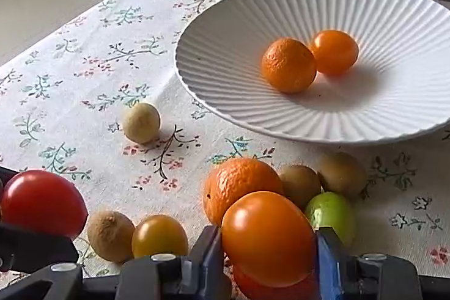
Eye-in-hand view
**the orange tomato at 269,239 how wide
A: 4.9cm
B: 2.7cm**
B

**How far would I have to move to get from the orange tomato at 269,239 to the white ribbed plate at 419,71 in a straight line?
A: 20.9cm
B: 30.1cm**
A

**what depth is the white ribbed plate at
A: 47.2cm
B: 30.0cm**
B

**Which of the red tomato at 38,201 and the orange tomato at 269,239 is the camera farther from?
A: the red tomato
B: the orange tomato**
A

